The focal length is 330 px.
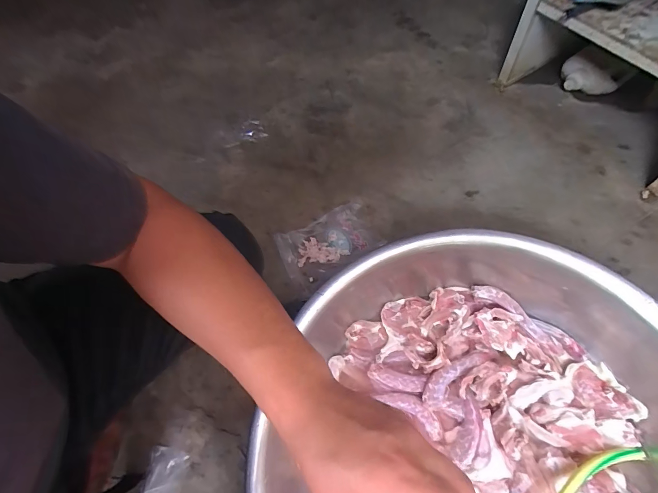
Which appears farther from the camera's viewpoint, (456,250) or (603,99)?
(603,99)

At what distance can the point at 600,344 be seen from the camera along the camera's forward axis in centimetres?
75.5

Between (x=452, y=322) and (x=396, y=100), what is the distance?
33.37 inches

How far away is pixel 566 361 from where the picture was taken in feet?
2.33

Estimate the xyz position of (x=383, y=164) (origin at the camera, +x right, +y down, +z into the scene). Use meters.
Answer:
(0.169, -0.253, 1.025)

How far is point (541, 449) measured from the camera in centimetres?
63.7

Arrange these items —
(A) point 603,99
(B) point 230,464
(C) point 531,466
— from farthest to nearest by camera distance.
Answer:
(A) point 603,99 → (B) point 230,464 → (C) point 531,466

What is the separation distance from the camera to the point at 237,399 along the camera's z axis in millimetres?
759

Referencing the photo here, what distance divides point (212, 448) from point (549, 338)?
2.524 ft

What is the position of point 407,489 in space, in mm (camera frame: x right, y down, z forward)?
(46, 142, 194)

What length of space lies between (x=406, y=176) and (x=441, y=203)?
0.14 meters

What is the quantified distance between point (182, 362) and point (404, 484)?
2.460 feet

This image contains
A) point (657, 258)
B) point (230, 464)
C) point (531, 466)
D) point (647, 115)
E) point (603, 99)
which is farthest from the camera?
point (603, 99)

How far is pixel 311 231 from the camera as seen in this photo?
0.93m

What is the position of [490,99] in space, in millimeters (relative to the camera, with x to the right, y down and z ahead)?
(594, -541, 1217)

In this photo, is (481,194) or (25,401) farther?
(481,194)

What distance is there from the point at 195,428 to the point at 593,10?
5.244 feet

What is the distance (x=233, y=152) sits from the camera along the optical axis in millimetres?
1070

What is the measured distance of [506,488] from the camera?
2.013ft

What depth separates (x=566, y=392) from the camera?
0.67 m

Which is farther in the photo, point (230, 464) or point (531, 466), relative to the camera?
point (230, 464)

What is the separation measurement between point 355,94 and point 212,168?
58.1 cm

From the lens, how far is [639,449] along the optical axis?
62.6 cm
